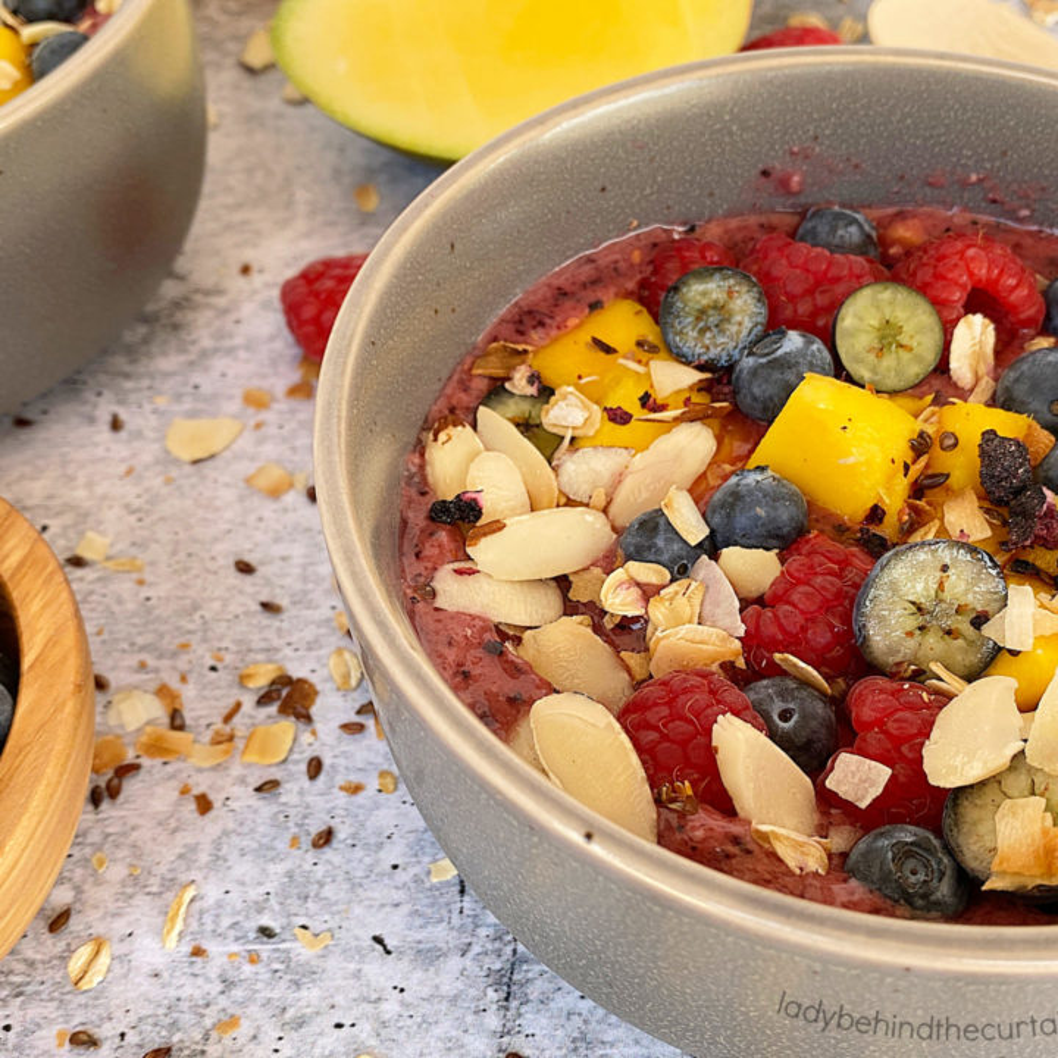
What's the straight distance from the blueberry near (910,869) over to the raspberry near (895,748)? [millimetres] ~17 mm
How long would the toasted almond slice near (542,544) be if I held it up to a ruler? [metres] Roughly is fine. ~0.02 m
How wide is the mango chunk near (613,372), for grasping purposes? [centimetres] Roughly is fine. ~2 cm
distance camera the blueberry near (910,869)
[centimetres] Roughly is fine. ~24 cm
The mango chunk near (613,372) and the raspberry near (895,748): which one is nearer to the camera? The raspberry
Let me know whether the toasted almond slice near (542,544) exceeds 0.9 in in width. No
